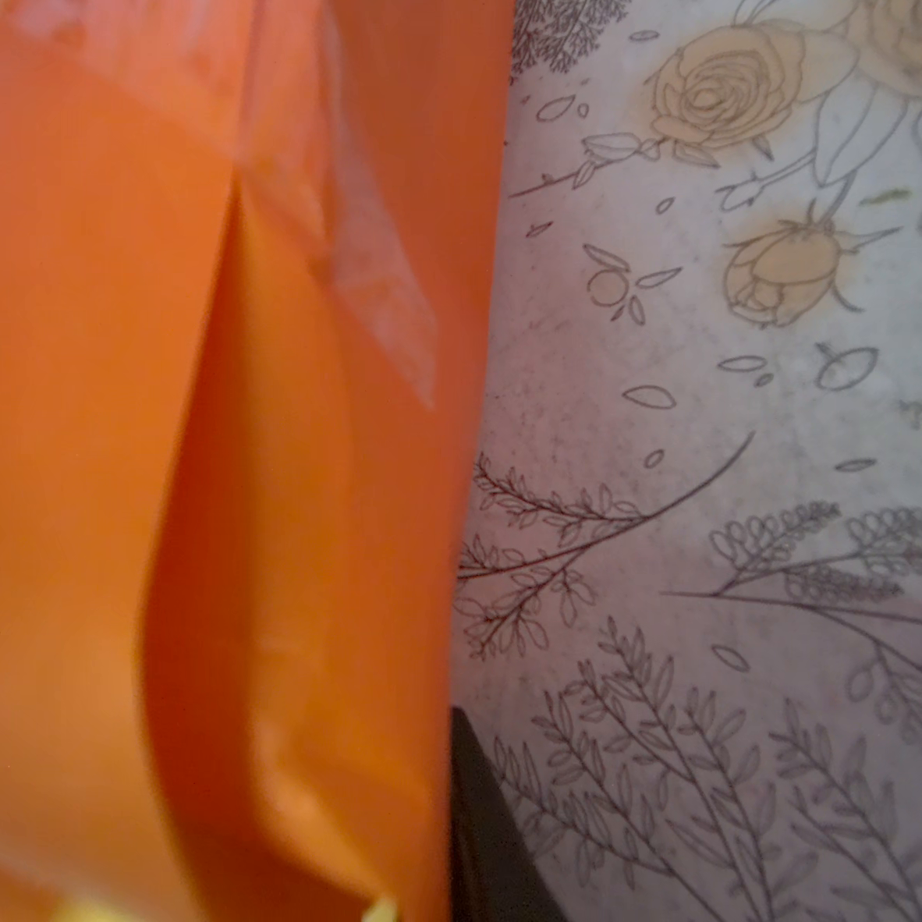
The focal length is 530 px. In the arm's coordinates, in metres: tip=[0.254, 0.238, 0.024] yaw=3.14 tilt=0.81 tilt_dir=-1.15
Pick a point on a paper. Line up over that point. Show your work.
Paper: at (808, 666)
Going straight down, the gripper lands at: (432, 726)
Error right in the image ≈ 0.066 m
Error up in the image ≈ 0.015 m
Image right, in the arm's axes = (cos(yaw), sin(yaw)) = (cos(3.14), sin(3.14)) = (-1.000, 0.002)
Image up, in the arm's axes = (-sin(yaw), cos(yaw)) = (-0.002, -1.000)
Move = error right · image right + error up · image up = 0.066 · (-1.000, 0.002) + 0.015 · (-0.002, -1.000) = (-0.066, -0.015) m
Goal = tip + move = (0.254, 0.238) + (-0.066, -0.015) = (0.188, 0.223) m
Length of the move = √((-0.066)² + (-0.015)²) = 0.068 m
Already lined up (within 0.02 m)? 0.068 ≥ 0.02, so no
